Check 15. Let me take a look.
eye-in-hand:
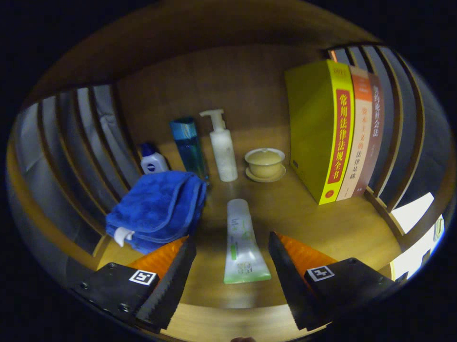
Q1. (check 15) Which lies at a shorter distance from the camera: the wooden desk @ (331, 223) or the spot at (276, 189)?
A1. The wooden desk @ (331, 223) sits closer.

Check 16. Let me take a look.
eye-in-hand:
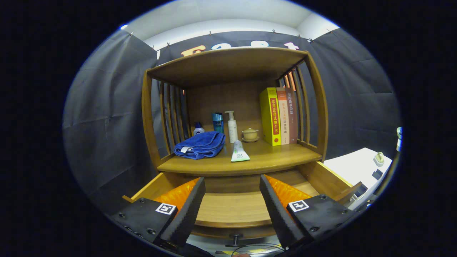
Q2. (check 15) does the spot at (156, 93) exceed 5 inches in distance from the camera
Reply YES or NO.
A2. YES

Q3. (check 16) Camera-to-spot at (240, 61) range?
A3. About 13.2 inches from the camera.

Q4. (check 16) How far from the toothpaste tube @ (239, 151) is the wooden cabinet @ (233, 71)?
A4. Around 14.6 inches.

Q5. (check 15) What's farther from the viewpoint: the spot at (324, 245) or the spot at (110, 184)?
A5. The spot at (110, 184) is further.

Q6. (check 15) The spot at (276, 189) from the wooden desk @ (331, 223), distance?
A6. Looks like 5.6 inches.

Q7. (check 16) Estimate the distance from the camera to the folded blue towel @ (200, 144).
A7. 16.3 inches, roughly.

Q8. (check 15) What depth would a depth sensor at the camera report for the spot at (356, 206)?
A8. The spot at (356, 206) sits about 8.6 inches away.

